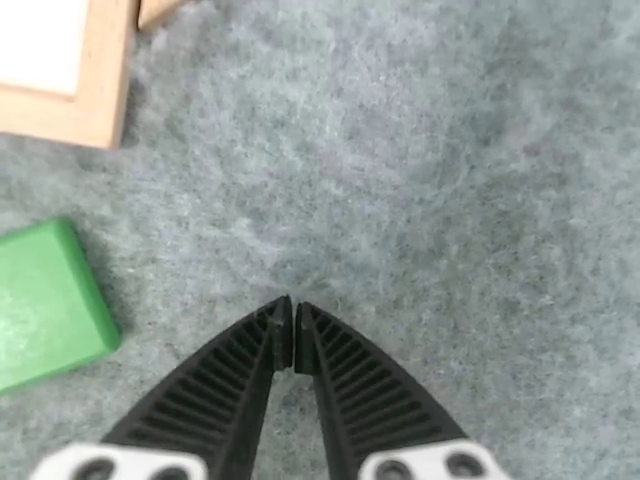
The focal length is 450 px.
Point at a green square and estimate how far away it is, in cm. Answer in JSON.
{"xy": [56, 324], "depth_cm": 10.7}
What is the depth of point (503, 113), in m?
0.129
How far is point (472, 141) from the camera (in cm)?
12.9
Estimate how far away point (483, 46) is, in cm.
12.7
